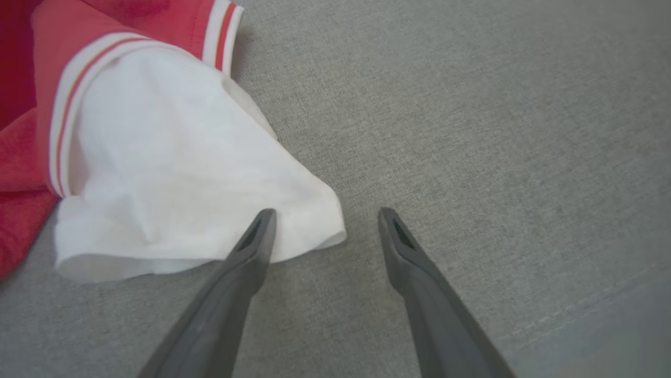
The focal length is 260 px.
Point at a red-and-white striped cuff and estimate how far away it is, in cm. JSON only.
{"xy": [217, 33], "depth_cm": 12.6}
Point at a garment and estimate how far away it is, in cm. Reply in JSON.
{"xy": [166, 163], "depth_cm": 9.2}
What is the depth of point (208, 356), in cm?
5.6
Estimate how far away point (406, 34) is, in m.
0.140
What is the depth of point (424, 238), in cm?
10.6
